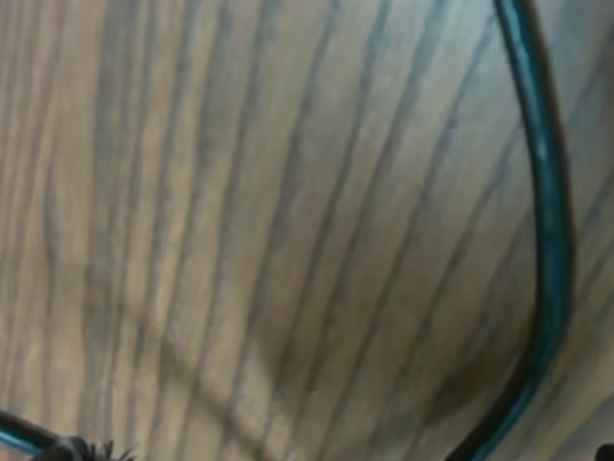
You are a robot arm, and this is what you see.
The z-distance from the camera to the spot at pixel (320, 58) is 0.121 m.
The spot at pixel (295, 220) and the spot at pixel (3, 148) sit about 0.077 m from each other.
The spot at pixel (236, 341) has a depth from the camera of 0.149 m.
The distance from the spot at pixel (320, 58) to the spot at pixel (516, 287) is 0.055 m.
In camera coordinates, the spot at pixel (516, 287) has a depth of 0.117 m.
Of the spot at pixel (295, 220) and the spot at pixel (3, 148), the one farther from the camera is the spot at pixel (3, 148).
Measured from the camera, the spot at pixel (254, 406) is 0.152 m away.
